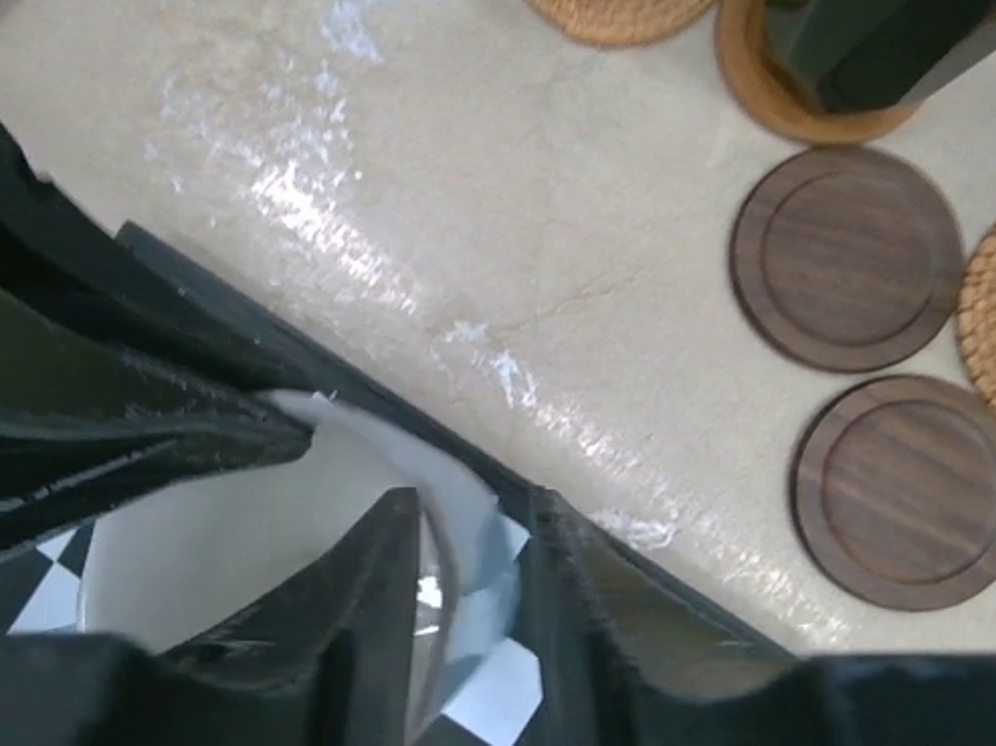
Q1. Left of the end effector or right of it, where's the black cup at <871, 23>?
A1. right

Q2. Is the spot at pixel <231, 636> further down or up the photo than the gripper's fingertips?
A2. down

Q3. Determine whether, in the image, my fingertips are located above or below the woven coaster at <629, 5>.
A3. below

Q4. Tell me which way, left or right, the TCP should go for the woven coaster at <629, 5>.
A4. right

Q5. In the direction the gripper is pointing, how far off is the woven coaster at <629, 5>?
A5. 24.6 cm

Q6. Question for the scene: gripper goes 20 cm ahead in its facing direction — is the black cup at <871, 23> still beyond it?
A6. nope

